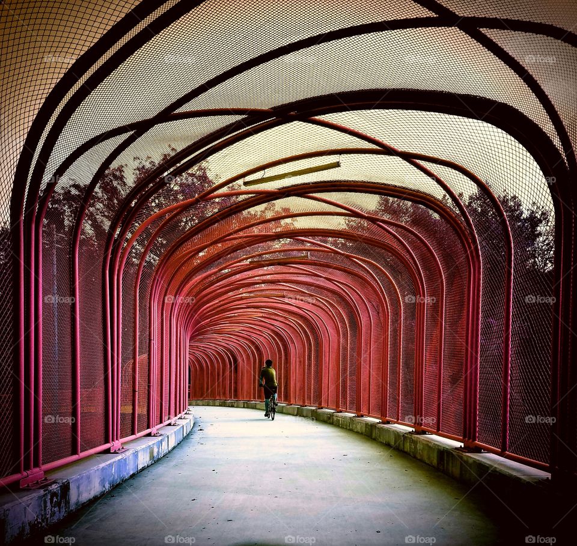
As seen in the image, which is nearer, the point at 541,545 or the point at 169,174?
the point at 541,545

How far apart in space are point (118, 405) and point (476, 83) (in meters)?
6.30

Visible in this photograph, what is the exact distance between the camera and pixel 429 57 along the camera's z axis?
601 centimetres

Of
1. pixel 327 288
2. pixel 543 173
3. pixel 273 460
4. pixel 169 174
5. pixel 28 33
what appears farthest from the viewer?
pixel 327 288

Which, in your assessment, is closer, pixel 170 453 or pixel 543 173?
pixel 543 173

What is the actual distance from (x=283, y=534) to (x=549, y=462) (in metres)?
2.78

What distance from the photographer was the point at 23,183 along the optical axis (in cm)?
579

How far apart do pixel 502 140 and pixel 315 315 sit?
15.1 metres

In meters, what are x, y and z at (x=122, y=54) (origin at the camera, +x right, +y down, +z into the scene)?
(-1.50, -1.98, 5.48)

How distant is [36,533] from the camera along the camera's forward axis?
17.6 ft

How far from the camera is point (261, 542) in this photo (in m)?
5.27

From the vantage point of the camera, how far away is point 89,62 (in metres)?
5.27

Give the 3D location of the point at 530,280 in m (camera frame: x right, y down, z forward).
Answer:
(2.95, 0.10, 7.37)

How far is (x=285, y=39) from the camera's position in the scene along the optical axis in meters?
5.96

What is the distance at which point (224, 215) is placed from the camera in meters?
11.3

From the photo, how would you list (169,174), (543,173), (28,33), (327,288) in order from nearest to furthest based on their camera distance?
1. (28,33)
2. (543,173)
3. (169,174)
4. (327,288)

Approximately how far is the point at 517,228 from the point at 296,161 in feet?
11.7

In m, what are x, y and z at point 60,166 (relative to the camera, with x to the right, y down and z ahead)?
(-2.52, -1.18, 6.67)

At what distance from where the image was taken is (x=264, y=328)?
30.0m

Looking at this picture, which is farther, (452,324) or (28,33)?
(452,324)

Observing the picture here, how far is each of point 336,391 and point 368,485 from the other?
1092 centimetres

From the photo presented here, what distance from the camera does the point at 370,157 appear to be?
9.06 meters

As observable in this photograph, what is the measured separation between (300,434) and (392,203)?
271 inches
